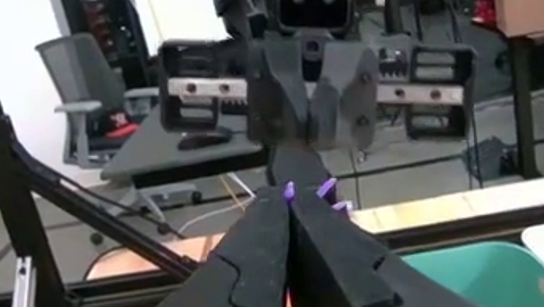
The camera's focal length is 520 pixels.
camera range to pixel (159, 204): 3087mm.
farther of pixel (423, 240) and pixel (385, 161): Pixel (385, 161).
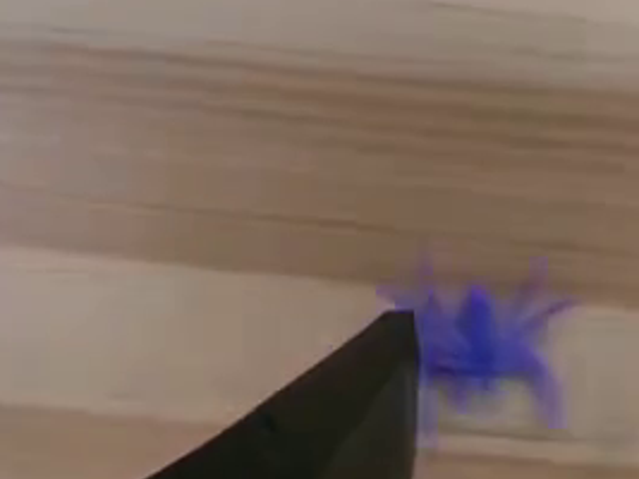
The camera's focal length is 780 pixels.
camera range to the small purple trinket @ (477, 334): 124mm.
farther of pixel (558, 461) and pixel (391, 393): Pixel (558, 461).
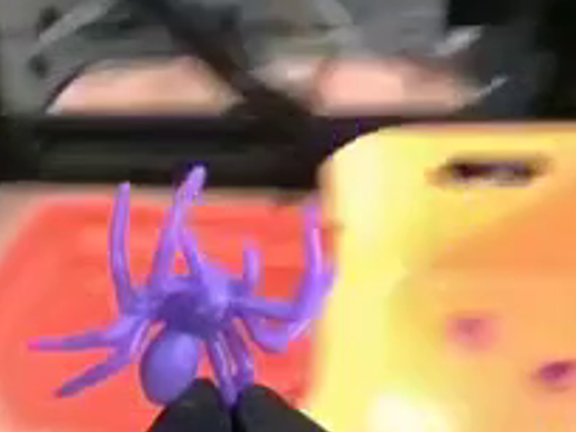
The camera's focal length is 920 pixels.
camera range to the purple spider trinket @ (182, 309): 126mm.
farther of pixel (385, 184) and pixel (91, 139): Pixel (91, 139).
